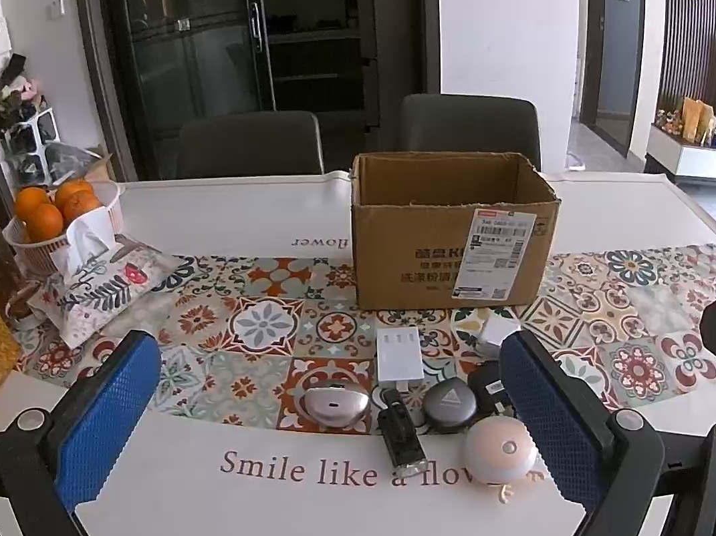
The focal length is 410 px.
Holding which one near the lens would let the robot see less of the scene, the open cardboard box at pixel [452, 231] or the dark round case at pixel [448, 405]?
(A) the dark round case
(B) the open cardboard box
B
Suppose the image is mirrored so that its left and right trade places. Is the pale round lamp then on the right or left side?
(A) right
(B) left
B
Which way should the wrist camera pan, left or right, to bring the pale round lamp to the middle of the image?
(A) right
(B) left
A
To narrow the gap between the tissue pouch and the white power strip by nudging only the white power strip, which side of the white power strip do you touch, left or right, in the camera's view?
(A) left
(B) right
B
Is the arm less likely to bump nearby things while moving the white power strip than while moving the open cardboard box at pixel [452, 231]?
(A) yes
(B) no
A
